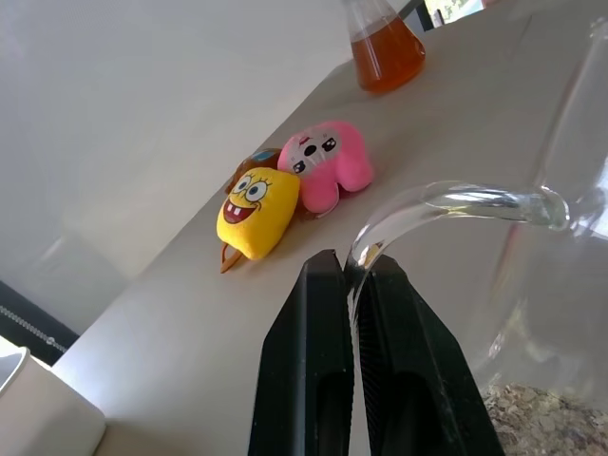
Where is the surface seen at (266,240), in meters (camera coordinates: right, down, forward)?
(-0.035, 0.010, 0.344)

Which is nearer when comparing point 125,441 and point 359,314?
point 359,314

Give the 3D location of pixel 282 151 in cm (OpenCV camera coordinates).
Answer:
(-2.3, -8.0, 38.3)

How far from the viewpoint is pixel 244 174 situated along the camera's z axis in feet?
1.25

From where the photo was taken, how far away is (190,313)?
0.36 meters

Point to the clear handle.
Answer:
(456, 201)

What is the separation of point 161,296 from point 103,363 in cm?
8.8

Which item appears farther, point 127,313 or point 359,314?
point 127,313

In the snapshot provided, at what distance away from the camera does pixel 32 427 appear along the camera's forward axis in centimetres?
24.3

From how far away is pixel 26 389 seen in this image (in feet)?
0.80

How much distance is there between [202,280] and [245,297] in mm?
86

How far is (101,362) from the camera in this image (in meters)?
0.39

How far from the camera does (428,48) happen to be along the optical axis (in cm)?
53.7

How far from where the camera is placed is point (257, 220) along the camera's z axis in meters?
0.34

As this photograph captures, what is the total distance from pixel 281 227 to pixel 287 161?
0.07m

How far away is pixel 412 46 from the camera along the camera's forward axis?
1.532 ft

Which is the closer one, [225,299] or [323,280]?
[323,280]

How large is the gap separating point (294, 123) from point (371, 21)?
0.20 meters
